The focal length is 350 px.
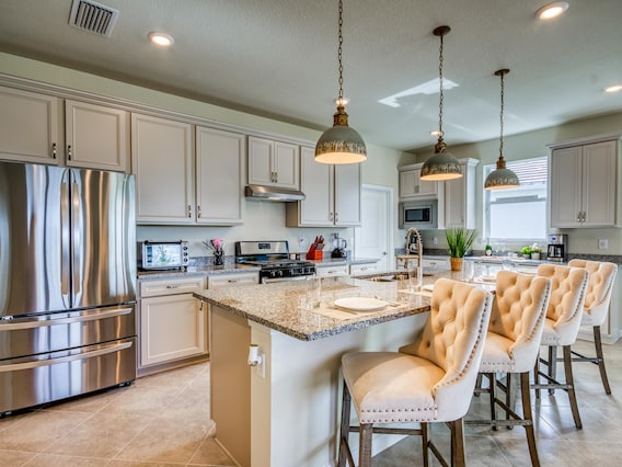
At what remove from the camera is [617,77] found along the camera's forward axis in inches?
130

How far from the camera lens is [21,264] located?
2331mm

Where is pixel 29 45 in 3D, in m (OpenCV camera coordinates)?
(-2.19, -1.46, 2.72)

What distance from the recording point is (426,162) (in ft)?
9.07

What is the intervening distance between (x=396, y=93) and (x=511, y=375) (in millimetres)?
2767

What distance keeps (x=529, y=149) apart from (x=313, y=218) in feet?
10.7

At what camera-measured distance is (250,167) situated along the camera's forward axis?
13.0 ft

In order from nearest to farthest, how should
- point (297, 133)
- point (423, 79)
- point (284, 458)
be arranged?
point (284, 458) < point (423, 79) < point (297, 133)

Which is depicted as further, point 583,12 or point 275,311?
point 583,12

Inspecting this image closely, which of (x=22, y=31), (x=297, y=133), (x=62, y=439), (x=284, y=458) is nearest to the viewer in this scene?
(x=284, y=458)

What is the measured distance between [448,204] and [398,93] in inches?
96.0

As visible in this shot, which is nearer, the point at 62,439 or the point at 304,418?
the point at 304,418

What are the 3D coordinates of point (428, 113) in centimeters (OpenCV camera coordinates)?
(142, -145, 427)

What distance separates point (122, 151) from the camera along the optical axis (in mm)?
3098

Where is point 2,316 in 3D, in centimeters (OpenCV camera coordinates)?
(-203, 54, 230)

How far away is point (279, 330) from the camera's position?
1.37 meters

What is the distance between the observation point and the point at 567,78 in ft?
10.9

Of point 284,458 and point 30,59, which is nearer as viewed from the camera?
point 284,458

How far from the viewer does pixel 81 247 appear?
8.36 feet

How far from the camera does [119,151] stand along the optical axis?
309 centimetres

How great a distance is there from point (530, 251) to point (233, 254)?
3938mm

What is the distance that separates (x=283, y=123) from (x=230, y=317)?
3.40 meters

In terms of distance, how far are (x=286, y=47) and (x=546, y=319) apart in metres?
2.73
